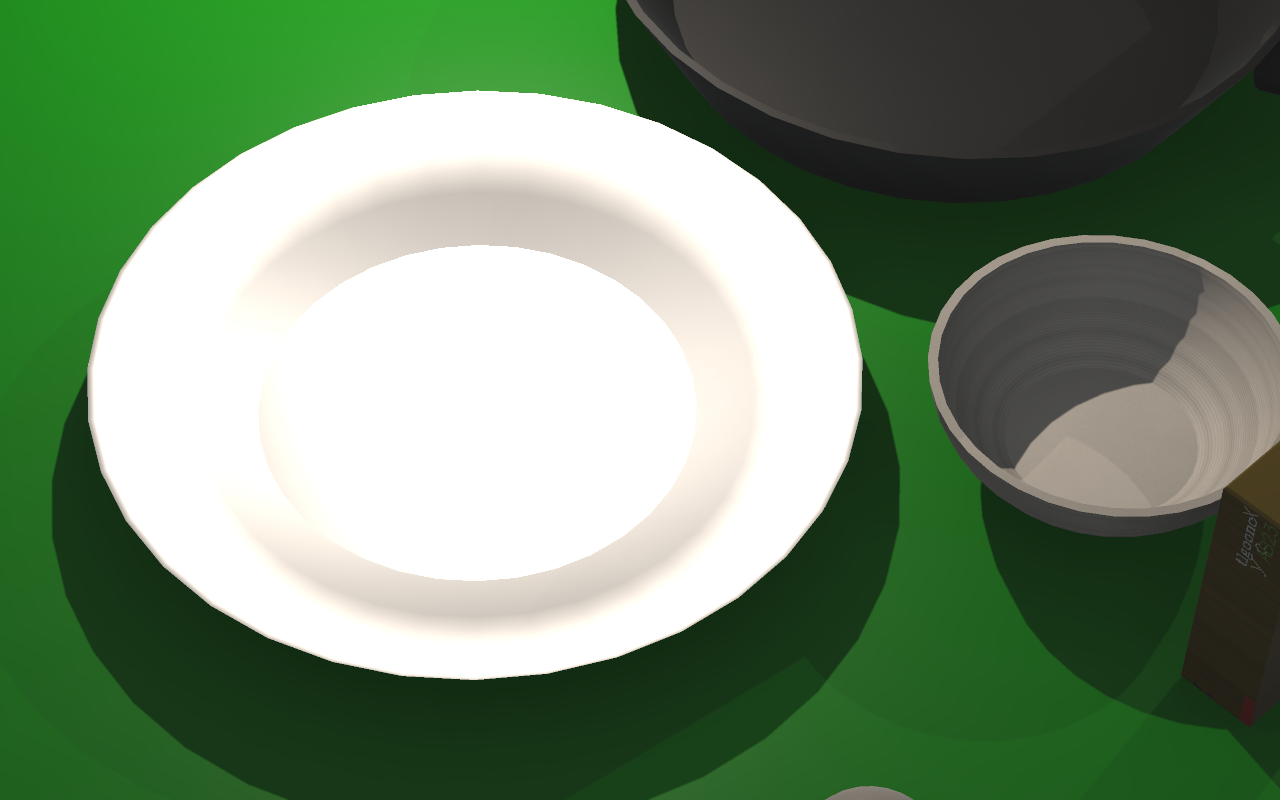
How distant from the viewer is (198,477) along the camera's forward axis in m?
1.01

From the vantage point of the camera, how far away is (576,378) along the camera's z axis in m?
1.05

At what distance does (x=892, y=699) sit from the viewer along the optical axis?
38.47 inches

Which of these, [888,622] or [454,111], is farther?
[454,111]

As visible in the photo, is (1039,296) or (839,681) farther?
(1039,296)

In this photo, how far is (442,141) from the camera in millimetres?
1094

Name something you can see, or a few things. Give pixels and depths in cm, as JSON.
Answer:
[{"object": "bowl", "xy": [1107, 382], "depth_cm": 105.0}]

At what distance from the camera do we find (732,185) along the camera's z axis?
1077mm

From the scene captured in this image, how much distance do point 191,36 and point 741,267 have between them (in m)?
0.22

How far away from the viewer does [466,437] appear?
1033mm

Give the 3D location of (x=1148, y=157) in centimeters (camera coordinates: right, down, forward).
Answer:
(16.7, -7.9, 111.8)

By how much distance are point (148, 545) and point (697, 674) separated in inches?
6.38

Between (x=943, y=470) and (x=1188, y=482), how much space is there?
0.241 ft

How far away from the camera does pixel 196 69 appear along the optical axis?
1139 mm

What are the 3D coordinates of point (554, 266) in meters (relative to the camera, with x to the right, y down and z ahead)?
(-0.027, -0.042, 1.078)

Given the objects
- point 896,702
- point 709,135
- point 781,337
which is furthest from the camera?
point 709,135

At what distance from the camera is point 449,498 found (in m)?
1.02
